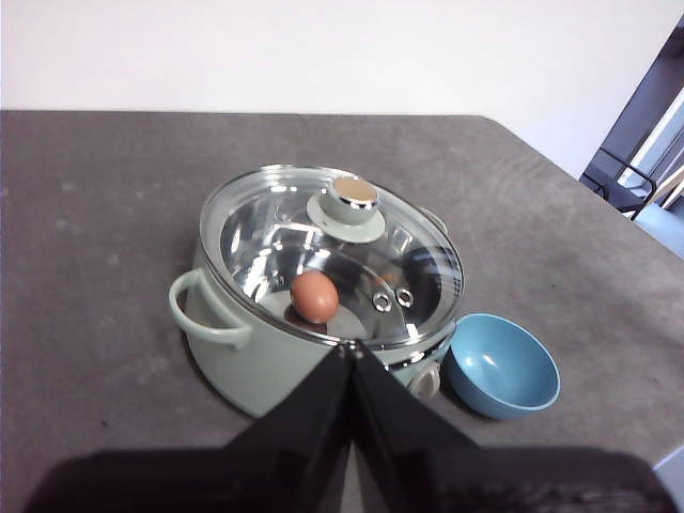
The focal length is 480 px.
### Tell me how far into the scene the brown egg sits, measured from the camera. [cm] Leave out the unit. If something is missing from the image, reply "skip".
47.1

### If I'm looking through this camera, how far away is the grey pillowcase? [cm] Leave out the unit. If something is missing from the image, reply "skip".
skip

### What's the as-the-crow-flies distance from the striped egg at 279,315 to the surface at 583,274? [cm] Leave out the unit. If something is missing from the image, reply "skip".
skip

